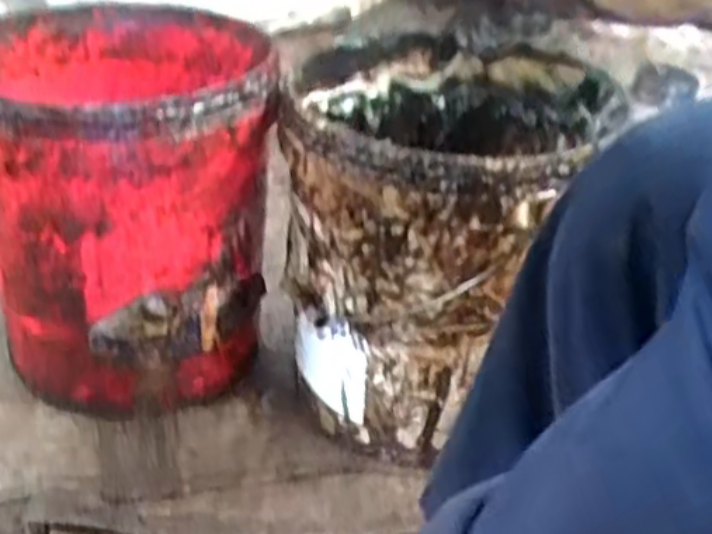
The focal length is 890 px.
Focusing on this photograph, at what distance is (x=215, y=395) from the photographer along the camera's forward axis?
89.6 centimetres

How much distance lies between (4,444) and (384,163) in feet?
1.47

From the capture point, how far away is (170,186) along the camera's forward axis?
0.75 meters

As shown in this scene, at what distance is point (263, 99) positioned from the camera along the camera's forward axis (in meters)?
0.80

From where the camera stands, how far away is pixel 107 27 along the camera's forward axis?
103.1cm

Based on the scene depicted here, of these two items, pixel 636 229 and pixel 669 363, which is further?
pixel 636 229

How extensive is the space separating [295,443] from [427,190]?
32.0 cm

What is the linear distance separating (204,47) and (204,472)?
0.47 m

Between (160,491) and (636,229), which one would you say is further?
(160,491)

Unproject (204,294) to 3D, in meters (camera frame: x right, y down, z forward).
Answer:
(-0.141, 0.025, 0.827)

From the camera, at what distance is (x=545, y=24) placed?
1.76m

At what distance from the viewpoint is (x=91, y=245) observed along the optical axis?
765 mm

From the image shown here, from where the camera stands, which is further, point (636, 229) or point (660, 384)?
point (636, 229)

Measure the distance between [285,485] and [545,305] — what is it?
0.47 metres

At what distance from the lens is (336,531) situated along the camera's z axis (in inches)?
30.72

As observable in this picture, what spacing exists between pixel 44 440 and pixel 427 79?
0.52 m

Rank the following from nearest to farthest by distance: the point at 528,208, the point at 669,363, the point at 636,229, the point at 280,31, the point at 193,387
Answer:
the point at 669,363 < the point at 636,229 < the point at 528,208 < the point at 193,387 < the point at 280,31

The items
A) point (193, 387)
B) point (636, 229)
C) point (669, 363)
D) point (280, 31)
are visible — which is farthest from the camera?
point (280, 31)

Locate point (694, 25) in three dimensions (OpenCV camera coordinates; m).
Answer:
(0.691, -0.492, 1.852)

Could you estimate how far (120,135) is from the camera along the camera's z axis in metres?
0.71

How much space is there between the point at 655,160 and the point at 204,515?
0.55 meters

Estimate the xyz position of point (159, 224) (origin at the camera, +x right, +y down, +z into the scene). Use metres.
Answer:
(-0.171, -0.037, 0.771)

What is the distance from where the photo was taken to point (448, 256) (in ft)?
2.32
